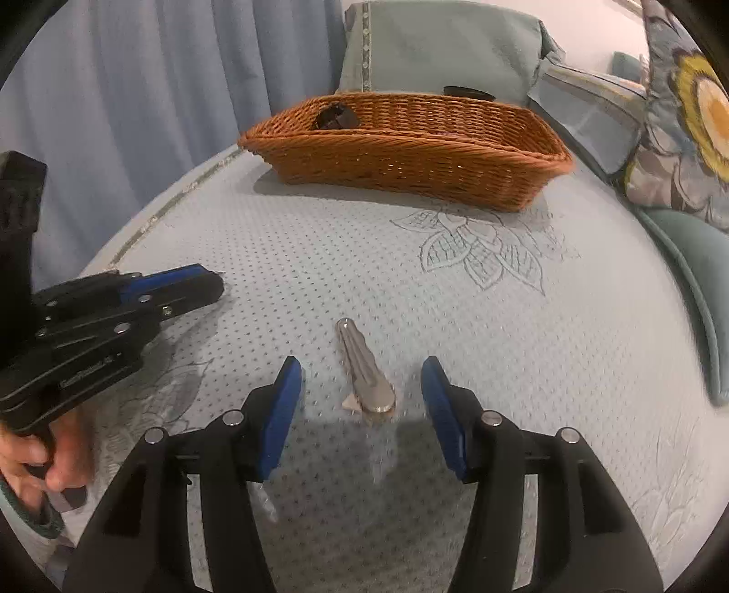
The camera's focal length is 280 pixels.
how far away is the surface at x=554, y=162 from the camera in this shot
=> About 14 cm
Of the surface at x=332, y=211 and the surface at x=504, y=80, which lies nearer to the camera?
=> The surface at x=332, y=211
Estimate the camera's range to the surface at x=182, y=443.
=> About 6 cm
